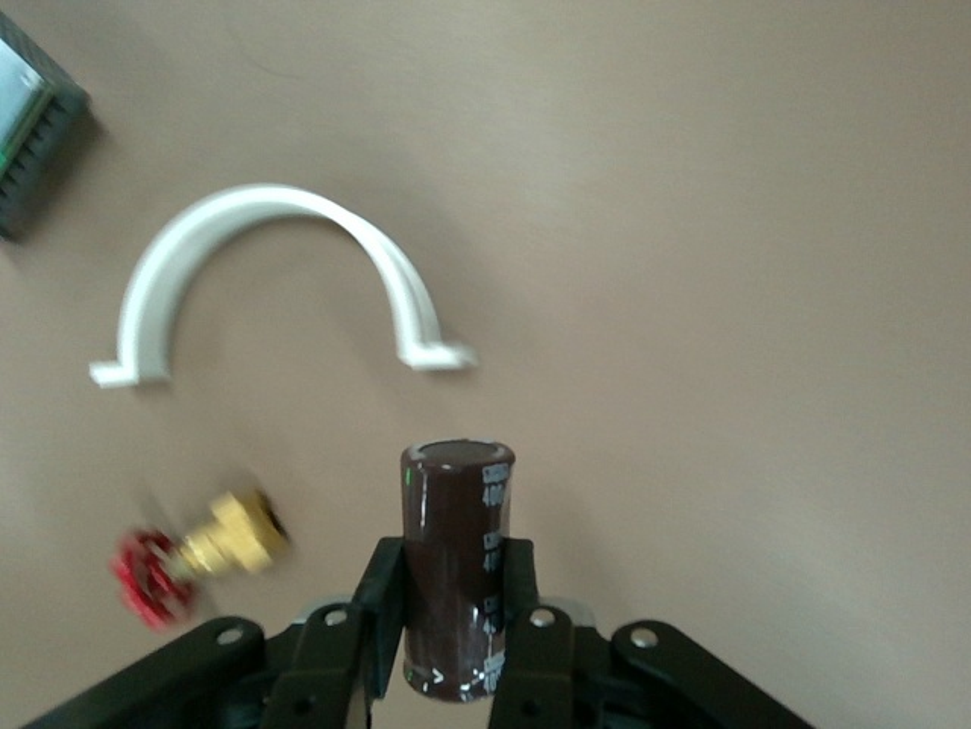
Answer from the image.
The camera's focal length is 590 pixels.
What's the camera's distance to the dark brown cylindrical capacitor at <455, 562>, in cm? 14.3 cm
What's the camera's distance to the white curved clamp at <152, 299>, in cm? 30.5 cm
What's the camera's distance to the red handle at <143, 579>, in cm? 29.2 cm
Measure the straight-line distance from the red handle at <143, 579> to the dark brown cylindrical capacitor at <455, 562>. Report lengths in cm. 23.0 cm
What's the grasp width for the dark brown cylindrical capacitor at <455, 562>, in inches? 0.9 in
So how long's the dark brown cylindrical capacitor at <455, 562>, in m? 0.065 m
